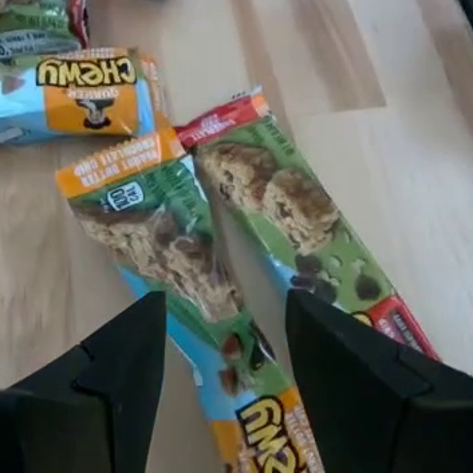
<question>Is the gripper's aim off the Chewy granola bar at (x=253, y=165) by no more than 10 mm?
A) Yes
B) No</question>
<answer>B</answer>
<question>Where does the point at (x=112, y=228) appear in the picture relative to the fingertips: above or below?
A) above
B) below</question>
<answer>A</answer>
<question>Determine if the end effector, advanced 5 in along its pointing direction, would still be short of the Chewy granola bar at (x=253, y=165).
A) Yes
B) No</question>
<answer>B</answer>
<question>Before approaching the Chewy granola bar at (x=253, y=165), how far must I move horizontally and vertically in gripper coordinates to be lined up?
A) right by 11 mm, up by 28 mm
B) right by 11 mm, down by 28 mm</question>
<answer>A</answer>
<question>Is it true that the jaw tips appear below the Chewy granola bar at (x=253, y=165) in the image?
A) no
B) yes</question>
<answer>B</answer>
